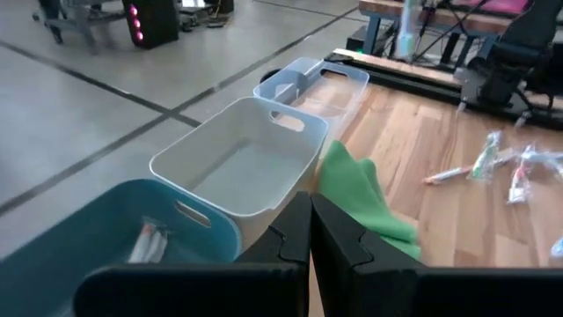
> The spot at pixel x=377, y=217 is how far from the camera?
roughly 0.346 metres
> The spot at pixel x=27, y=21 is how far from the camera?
roughly 3.511 metres
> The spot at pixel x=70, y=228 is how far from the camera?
roughly 0.239 metres
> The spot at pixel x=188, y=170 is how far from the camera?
roughly 0.353 metres
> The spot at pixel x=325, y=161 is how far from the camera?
roughly 0.402 metres
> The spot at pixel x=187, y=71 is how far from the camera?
roughly 2.759 metres
